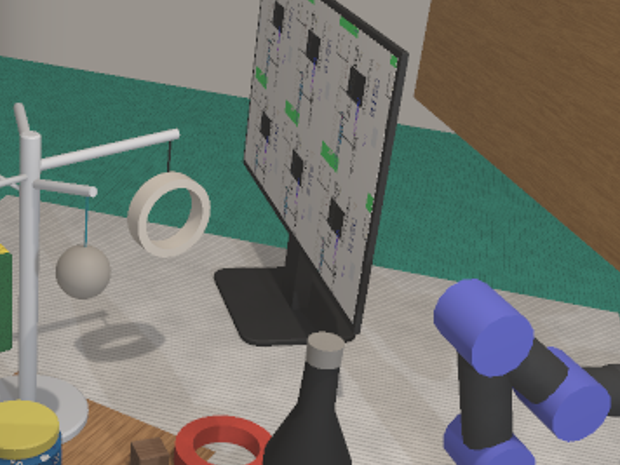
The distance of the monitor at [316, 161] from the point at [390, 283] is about 0.35 m.
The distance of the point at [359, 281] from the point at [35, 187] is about 0.39 m.
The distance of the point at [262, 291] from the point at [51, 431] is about 0.59 m.
